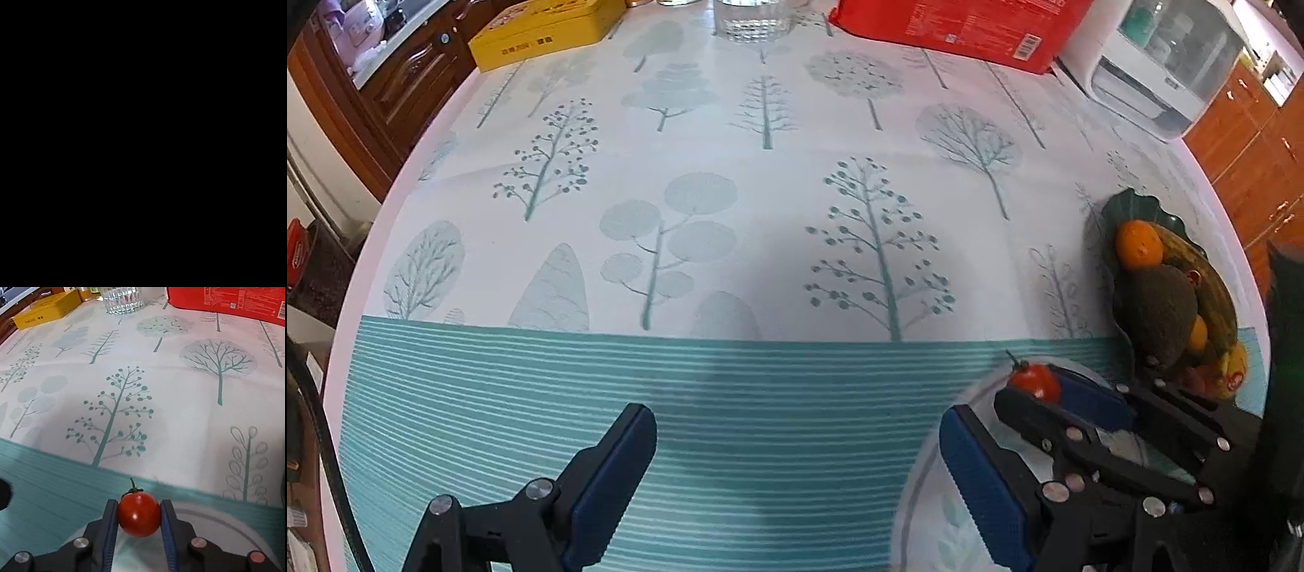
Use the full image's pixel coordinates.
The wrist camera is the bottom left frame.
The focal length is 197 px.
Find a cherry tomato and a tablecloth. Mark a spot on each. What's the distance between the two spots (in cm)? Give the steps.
Cherry tomato: pixel (139, 515), depth ≈ 10.6 cm
Tablecloth: pixel (125, 367), depth ≈ 22.0 cm
Offset in the image plane ≈ 13.8 cm
Depth offset = 22.0 - 10.6 = 11.4 cm
Straight-line distance = √(offset in the image plane² + depth offset²) = √(13.8² + 11.4²) = 17.9 cm
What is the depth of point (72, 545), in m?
0.07
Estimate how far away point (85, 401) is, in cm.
20.7
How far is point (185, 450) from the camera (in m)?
0.16
